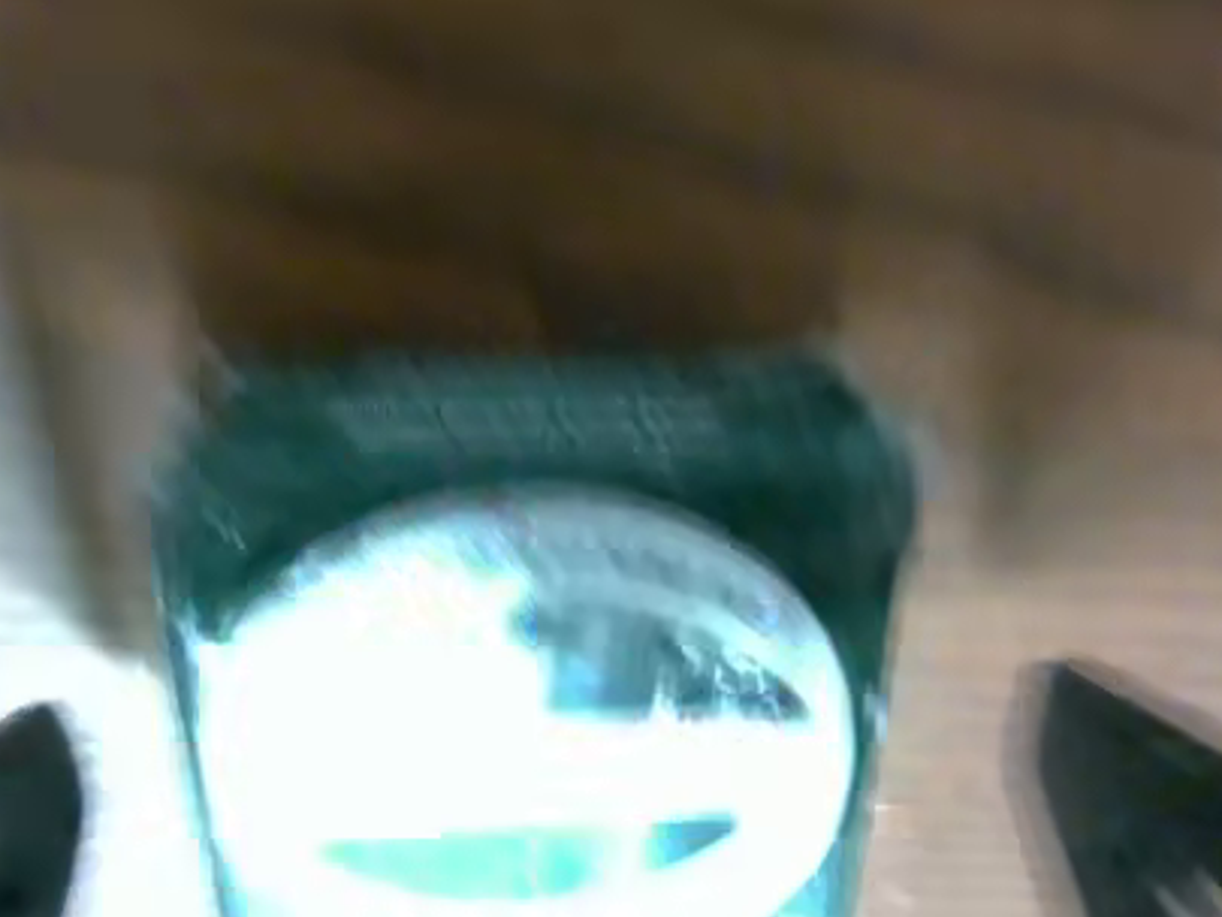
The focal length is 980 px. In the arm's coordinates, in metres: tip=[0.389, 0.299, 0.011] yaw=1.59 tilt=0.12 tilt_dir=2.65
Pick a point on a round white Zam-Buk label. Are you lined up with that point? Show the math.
Round white Zam-Buk label: at (526, 716)
Spot straight below the gripper: (526, 770)
Gap right in the image ≈ -0.001 m
Gap up in the image ≈ 0.014 m
Image right, in the arm's axes = (cos(yaw), sin(yaw)) = (cos(1.59), sin(1.59)) = (-0.019, 1.000)
Image up, in the arm's axes = (-sin(yaw), cos(yaw)) = (-1.000, -0.019)
Move = gap right × image right + gap up × image up = -0.001 × (-0.019, 1.000) + 0.014 × (-1.000, -0.019) = (-0.014, -0.001) m
Target = tip + move = (0.389, 0.299) + (-0.014, -0.001) = (0.375, 0.298) m
Length of the move = √((-0.014)² + (-0.001)²) = 0.014 m
Lined up (within 0.02 m)? 0.014 < 0.02, so yes
